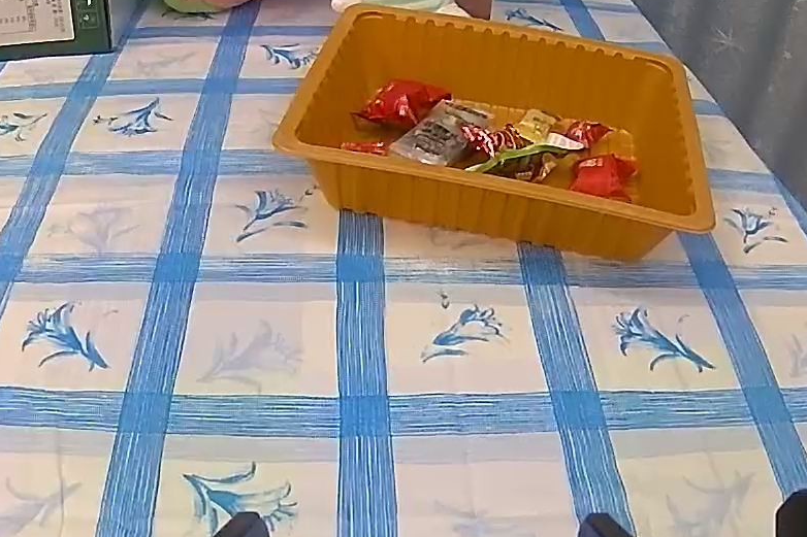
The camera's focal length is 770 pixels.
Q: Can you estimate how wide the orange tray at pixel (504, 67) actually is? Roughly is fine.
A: About 27 centimeters
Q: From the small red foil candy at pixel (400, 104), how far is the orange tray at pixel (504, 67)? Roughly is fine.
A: About 10 centimeters
